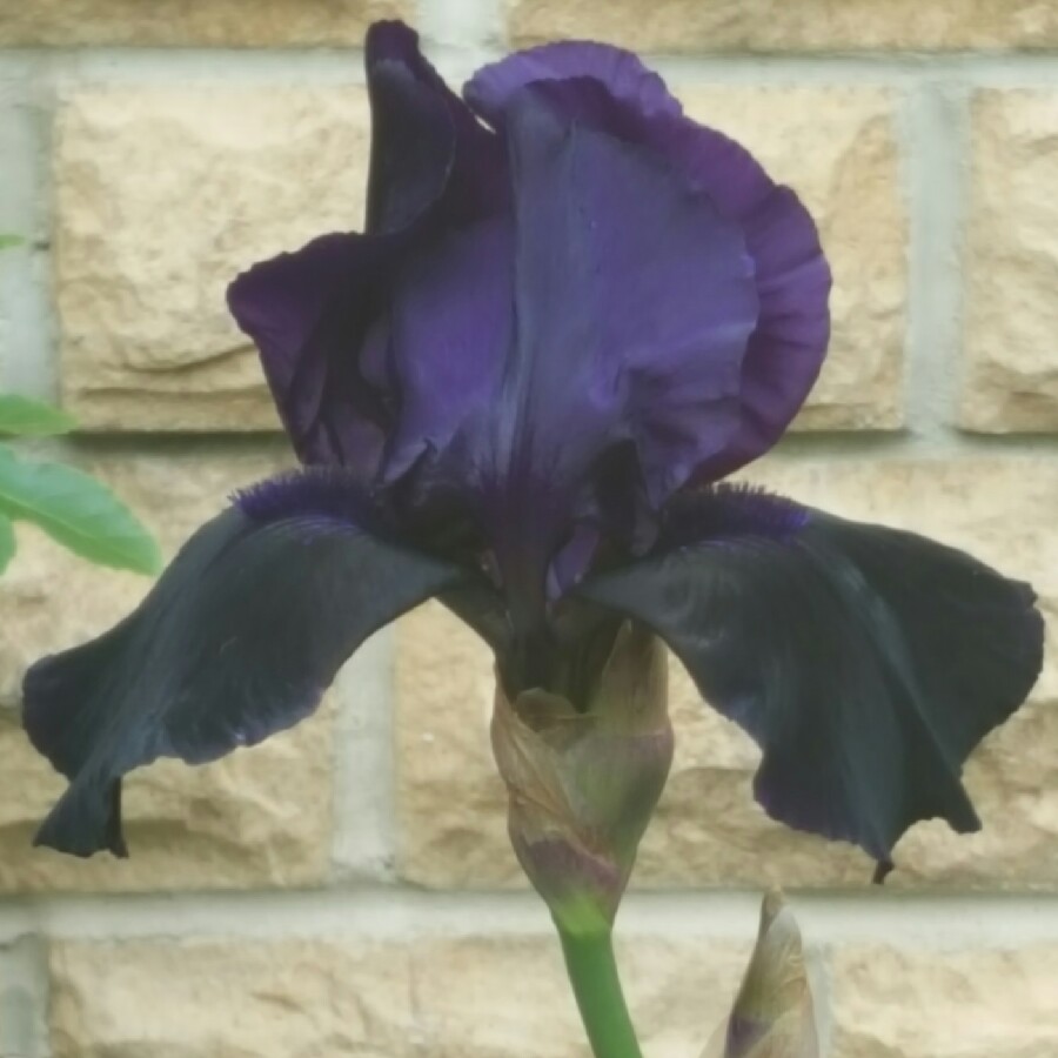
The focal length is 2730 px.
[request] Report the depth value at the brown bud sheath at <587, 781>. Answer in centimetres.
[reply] 43.3 centimetres.
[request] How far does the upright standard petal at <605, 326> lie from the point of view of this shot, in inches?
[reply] 16.9 inches.
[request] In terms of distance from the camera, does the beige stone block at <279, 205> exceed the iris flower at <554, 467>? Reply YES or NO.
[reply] YES.
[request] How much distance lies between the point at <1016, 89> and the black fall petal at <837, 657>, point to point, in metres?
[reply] 0.245 metres.
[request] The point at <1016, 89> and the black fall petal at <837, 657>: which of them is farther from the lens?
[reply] The point at <1016, 89>.
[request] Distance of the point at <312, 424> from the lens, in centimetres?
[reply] 45.7 centimetres.
